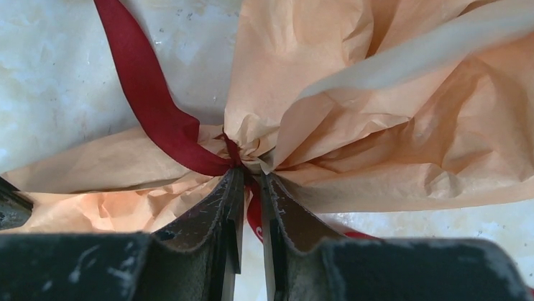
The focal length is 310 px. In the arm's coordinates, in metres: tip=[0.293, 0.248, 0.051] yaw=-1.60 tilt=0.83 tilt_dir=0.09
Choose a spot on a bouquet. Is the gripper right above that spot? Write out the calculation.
Bouquet: pixel (399, 100)
Where the gripper would land: (251, 174)
Gap right in the picture ≈ 0.069 m
Gap up in the picture ≈ 0.036 m
Picture right, in the arm's axes = (cos(yaw), sin(yaw)) = (cos(-1.60), sin(-1.60)) = (-0.029, -1.000)
Picture up, in the arm's axes = (-sin(yaw), cos(yaw)) = (1.000, -0.029)
Move = gap right · picture right + gap up · picture up = 0.069 · (-0.029, -1.000) + 0.036 · (1.000, -0.029) = (0.034, -0.070) m
Target = tip + move = (0.293, 0.248) + (0.034, -0.070) = (0.327, 0.178) m
Length of the move = √(0.034² + (-0.070)²) = 0.078 m
Lined up (within 0.02 m)? 0.078 ≥ 0.02, so no
